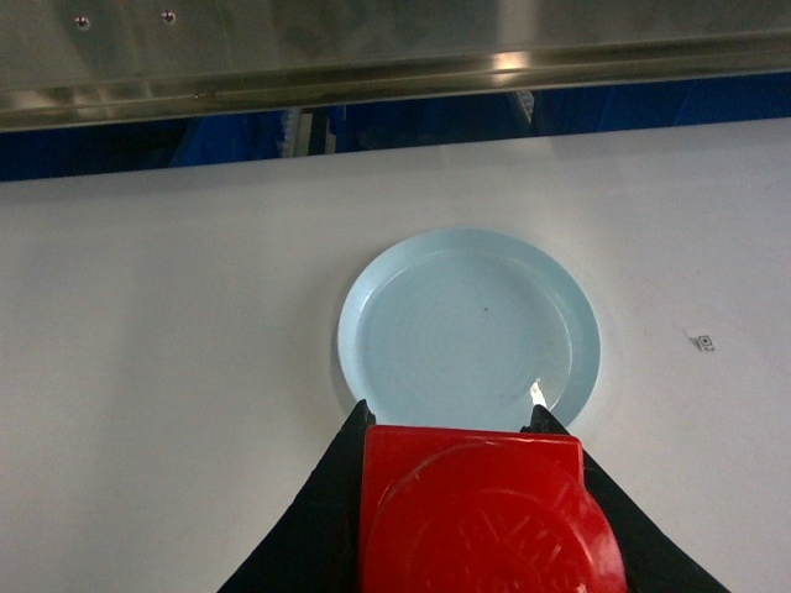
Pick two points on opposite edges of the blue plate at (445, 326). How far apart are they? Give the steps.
Real size ≈ 18.4 cm
Endpoints: (339, 321), (597, 335)
Size in pixels = √((597 - 339)² + (335 - 321)²) = 258 px
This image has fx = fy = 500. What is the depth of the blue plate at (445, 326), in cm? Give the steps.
Distance from the camera = focal length × real size / size in pixels = 500 × 18.4 / 258 = 35.7 cm
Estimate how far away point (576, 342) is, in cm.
35.6
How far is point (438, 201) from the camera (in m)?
0.438
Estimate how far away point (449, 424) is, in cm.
32.9
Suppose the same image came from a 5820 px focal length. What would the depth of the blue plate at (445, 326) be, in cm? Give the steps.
Distance from the camera = focal length × real size / size in pixels = 5820 × 18.4 / 258 = 415.1 cm
